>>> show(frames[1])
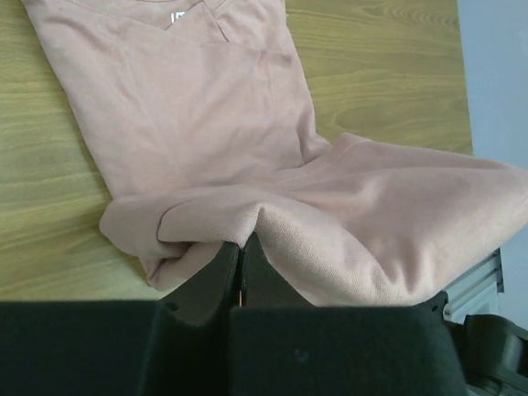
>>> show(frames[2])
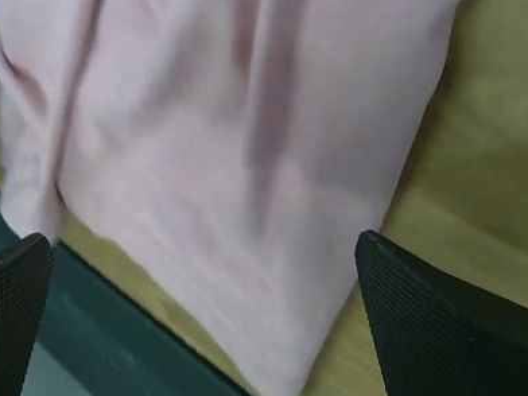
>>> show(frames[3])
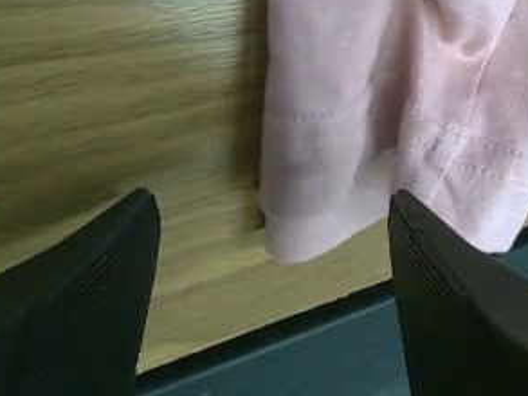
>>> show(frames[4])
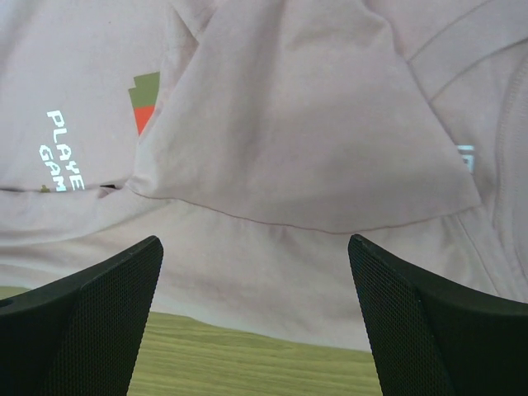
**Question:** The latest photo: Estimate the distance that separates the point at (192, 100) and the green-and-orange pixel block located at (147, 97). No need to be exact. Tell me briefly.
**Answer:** About 4 cm apart.

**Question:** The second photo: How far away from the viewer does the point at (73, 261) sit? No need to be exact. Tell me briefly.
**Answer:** That's 33 cm.

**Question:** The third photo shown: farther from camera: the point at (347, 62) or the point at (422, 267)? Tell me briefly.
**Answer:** The point at (347, 62), by depth.

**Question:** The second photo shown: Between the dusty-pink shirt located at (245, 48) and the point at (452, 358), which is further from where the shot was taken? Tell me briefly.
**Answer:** Probably the dusty-pink shirt located at (245, 48).

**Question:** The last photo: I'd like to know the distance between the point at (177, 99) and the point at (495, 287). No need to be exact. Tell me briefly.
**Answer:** Somewhere around 22 cm.

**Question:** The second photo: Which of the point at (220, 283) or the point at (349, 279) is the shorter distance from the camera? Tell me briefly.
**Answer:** The point at (349, 279) is nearer the lens.

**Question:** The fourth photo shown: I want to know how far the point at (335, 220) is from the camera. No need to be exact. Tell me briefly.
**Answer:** I'd estimate 20 cm.

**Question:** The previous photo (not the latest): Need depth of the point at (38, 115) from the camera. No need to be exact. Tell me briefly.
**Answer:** 14 cm.

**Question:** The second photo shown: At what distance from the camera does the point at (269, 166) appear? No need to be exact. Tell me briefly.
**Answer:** That's 20 cm.

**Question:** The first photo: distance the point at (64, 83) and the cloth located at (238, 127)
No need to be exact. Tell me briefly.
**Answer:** It's about 14 cm.

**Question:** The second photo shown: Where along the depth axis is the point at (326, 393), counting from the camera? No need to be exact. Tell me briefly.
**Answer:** About 24 cm.

